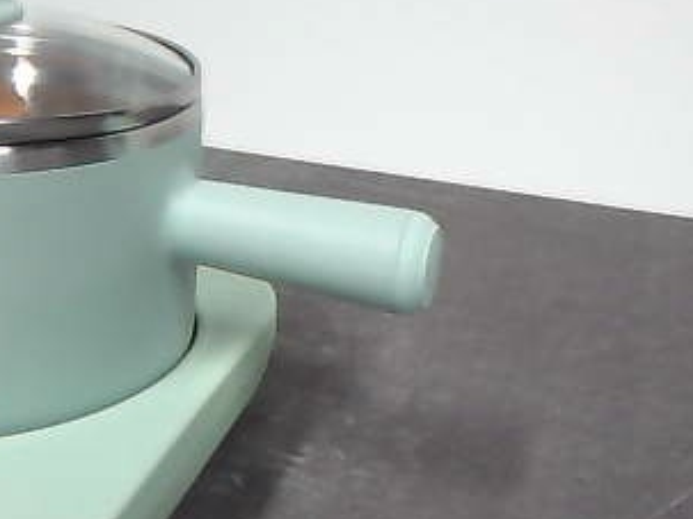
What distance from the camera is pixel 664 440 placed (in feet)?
1.424

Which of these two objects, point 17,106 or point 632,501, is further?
point 632,501

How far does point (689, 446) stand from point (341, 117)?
401 millimetres

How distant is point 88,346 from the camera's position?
12.28 inches

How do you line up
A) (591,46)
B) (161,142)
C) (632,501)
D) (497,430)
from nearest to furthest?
(161,142)
(632,501)
(497,430)
(591,46)

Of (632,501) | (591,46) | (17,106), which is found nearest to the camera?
(17,106)

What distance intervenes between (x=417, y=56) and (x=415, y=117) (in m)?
0.043

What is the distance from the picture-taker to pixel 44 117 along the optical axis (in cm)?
28.2

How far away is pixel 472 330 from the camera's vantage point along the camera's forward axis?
1.718ft

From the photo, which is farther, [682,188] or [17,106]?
[682,188]

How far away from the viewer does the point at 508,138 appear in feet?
2.399

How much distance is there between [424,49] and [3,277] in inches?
19.13

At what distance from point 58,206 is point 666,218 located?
1.703 feet

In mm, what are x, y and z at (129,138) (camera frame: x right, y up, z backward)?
(-62, 34, -301)

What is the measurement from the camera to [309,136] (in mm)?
766

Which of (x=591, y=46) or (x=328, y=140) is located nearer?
(x=591, y=46)

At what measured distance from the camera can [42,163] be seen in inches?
11.13

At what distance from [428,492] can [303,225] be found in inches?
5.21

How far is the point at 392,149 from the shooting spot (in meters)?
0.754

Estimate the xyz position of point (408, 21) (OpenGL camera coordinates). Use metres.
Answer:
(0.043, 0.163, -0.723)

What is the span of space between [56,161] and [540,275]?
367 millimetres

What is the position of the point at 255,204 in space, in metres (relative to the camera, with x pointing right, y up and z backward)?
(-0.028, 0.017, -0.321)

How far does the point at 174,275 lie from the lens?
0.336 metres
